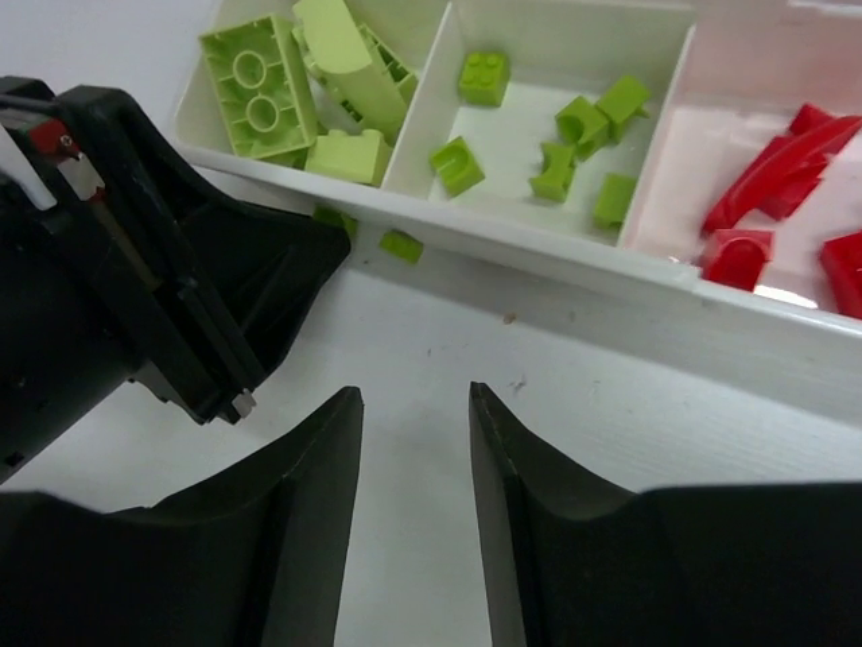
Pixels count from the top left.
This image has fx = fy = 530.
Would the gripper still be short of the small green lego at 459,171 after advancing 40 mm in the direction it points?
Yes

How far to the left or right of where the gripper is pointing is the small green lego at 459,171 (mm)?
16 mm to the right

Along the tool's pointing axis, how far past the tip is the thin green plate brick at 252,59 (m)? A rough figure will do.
About 0.13 m

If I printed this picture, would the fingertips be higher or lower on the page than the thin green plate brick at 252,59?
Lower

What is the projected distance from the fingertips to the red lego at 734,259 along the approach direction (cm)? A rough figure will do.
About 4 cm

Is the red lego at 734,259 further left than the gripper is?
No

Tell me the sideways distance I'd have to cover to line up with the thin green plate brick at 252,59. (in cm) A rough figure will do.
6 cm to the left

